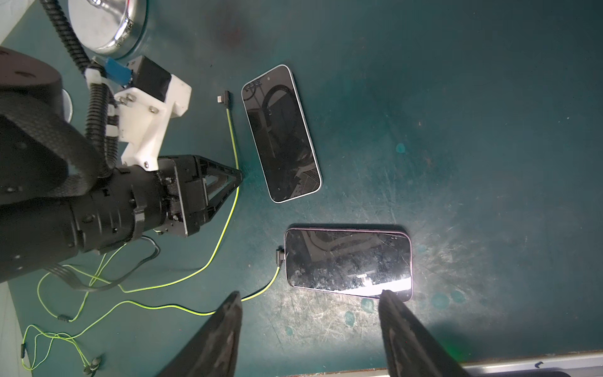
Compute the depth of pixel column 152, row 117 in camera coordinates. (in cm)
19.4cm

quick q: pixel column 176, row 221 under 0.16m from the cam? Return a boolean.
False

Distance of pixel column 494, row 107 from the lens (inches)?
7.9in

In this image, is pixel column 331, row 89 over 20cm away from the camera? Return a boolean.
True

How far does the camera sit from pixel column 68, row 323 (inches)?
17.5in

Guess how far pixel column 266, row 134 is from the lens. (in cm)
27.4cm

